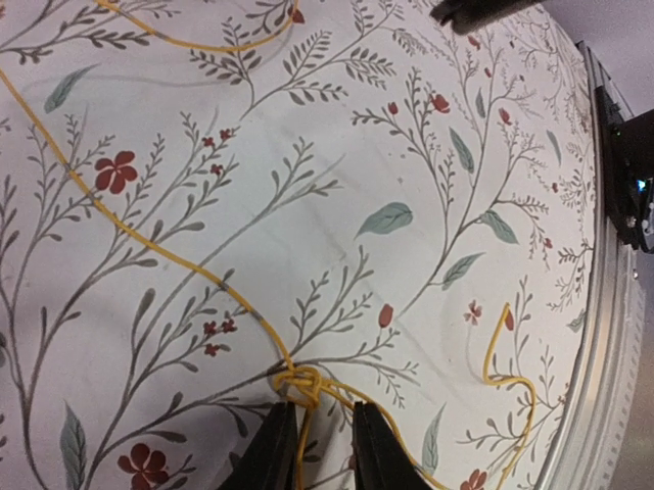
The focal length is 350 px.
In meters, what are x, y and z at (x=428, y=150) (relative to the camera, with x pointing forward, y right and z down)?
(0.143, 0.045, -0.039)

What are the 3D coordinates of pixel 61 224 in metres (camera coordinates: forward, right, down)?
(0.081, -0.076, -0.005)

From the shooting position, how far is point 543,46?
25.0 cm

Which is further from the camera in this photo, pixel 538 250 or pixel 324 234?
pixel 538 250

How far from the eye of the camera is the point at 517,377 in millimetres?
139

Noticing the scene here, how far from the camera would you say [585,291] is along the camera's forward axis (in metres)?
0.182

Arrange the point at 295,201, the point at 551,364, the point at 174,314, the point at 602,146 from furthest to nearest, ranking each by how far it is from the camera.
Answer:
the point at 602,146 > the point at 551,364 > the point at 295,201 > the point at 174,314

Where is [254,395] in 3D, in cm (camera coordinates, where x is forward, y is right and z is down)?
(9.4, -2.0, 4.6)

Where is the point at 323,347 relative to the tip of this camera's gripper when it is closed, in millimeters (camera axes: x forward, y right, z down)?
(13, 0, -18)

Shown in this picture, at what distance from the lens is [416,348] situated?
0.120m

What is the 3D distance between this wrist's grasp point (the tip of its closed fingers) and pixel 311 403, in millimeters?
8

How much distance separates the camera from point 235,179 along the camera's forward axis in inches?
4.19

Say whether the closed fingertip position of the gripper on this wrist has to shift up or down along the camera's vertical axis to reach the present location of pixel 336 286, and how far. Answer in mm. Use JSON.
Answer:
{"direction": "up", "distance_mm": 37}

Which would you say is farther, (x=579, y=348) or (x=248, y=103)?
(x=579, y=348)

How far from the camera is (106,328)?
8.2 centimetres

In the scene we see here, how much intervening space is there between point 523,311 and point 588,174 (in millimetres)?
161

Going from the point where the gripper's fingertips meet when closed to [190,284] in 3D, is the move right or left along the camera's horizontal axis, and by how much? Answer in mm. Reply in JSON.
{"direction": "left", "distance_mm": 38}

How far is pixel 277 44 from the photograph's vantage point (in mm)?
124

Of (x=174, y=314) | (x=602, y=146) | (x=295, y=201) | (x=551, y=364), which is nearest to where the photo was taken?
(x=174, y=314)

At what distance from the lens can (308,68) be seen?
5.02 inches

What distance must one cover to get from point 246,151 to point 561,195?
7.75 inches

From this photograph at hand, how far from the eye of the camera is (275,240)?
0.353 ft

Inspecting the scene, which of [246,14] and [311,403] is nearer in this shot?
[311,403]

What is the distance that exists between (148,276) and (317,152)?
70mm

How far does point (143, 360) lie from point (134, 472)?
35mm

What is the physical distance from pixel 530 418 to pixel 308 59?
0.649 ft

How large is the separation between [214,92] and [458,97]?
123 mm
